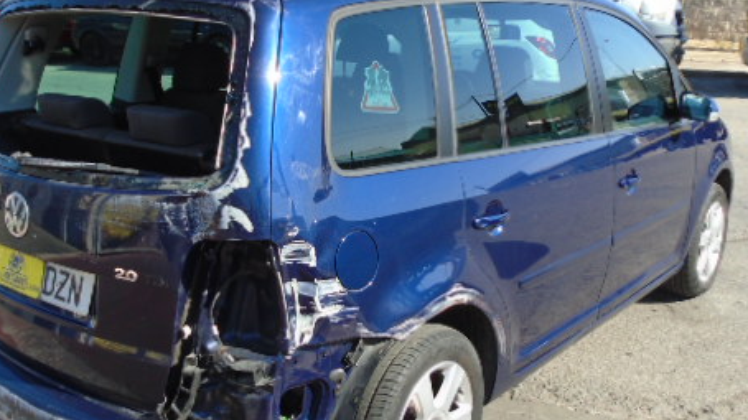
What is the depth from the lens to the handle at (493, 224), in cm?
224.1
